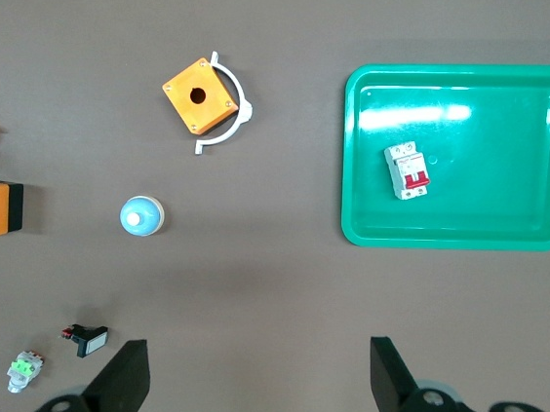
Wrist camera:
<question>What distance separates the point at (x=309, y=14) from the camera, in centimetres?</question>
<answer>55.1</answer>
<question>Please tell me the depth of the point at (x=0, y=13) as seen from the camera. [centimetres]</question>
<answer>58.8</answer>
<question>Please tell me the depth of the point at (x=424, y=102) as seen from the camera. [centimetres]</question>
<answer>55.3</answer>
